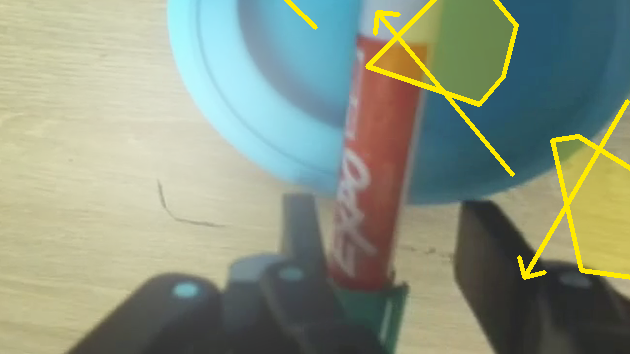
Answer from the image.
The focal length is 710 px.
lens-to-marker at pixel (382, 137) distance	15.8 cm.
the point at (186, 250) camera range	33.2 cm.
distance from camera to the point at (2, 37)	25.4 cm.
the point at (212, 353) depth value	11.5 cm.
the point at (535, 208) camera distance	28.5 cm.
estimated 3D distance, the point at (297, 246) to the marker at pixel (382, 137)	3.3 cm.
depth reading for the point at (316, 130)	18.8 cm.
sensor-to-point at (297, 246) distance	14.1 cm.
